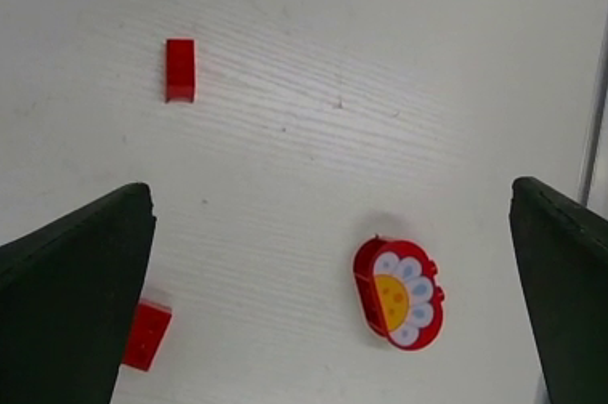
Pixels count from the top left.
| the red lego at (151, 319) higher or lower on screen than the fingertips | lower |
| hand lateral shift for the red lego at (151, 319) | 3.9 inches left |
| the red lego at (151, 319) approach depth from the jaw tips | 1.9 inches |
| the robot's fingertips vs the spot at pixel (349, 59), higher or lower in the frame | lower |
